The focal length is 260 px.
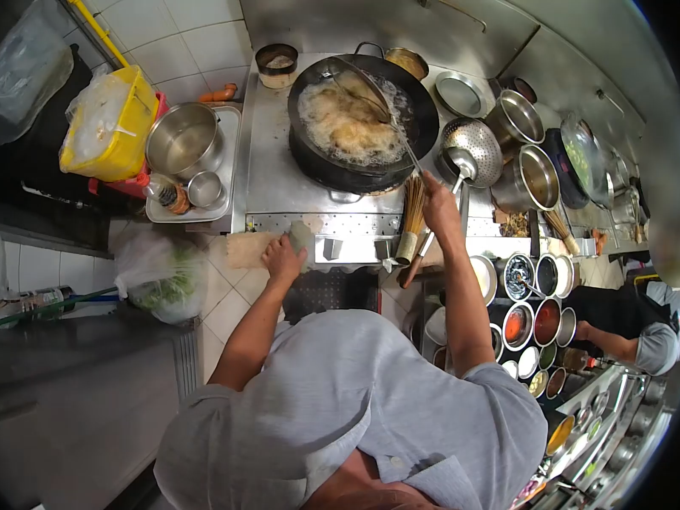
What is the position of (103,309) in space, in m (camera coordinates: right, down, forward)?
(-1.313, 0.333, 0.991)

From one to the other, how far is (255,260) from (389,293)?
970 millimetres

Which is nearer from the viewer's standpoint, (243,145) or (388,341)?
(388,341)

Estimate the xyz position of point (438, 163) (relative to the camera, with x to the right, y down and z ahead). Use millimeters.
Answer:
(353, -315, 832)

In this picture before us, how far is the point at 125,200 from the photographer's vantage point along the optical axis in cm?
122.1

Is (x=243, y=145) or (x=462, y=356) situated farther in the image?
(x=243, y=145)

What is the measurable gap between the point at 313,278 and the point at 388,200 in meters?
0.755

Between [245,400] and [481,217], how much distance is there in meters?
0.915

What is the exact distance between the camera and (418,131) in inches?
27.66

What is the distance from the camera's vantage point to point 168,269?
1046 mm

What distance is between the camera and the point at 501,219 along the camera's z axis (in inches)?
33.44

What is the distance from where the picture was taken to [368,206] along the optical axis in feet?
2.693

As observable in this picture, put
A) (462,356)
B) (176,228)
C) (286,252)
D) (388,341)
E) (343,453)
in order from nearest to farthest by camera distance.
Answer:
(343,453)
(388,341)
(462,356)
(286,252)
(176,228)

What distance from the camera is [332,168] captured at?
2.284 ft

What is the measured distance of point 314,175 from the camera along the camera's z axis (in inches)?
30.58

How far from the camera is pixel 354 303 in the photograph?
1.425 m

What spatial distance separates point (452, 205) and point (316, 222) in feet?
1.470

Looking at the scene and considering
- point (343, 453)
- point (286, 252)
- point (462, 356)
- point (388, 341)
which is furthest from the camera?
point (286, 252)

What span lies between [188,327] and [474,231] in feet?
4.775

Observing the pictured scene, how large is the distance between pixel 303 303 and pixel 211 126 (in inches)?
40.22

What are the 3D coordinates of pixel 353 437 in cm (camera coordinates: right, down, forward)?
(1.5, 15.5, 18.2)

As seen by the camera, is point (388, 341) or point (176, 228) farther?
point (176, 228)

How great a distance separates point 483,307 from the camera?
1.394 feet
